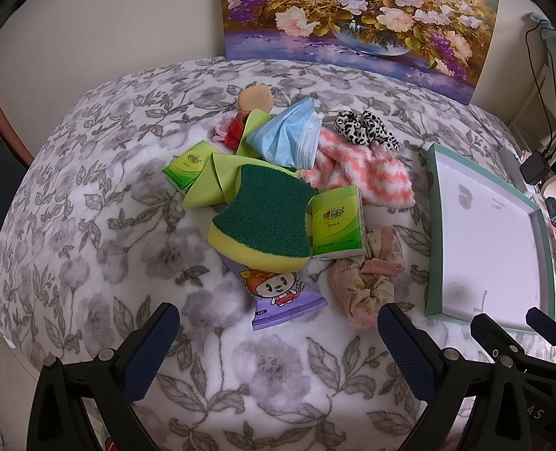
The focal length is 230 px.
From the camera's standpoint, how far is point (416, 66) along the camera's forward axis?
1.147ft

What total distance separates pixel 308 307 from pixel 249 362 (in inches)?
2.80

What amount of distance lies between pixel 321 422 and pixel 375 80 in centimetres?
54.4

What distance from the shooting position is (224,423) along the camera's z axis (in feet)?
0.478

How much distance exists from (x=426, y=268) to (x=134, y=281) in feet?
1.017

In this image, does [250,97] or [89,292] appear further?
[250,97]

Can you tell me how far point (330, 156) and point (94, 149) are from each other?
39.8 cm

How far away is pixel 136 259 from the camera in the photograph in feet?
0.712

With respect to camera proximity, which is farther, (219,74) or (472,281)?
(219,74)

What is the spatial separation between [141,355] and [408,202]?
0.781ft

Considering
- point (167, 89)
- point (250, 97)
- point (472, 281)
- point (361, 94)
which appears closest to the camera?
point (472, 281)

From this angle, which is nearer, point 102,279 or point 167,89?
point 102,279

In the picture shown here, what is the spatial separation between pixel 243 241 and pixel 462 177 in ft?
1.075

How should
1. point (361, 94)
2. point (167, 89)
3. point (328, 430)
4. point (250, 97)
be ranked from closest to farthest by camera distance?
1. point (328, 430)
2. point (250, 97)
3. point (361, 94)
4. point (167, 89)

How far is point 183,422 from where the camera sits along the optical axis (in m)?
0.143

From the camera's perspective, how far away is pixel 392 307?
0.091 metres

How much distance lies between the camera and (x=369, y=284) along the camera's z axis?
18.4 centimetres

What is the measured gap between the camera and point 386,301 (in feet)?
0.559

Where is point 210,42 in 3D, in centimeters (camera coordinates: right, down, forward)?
(-16.2, -45.2, 42.2)

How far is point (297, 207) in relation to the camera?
0.195 metres

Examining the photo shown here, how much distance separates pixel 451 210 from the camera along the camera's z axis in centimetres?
23.8

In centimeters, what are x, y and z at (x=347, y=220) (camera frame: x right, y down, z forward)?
(5.9, -0.5, 19.3)

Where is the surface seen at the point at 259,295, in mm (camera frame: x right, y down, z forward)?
(-14, 53, 170)
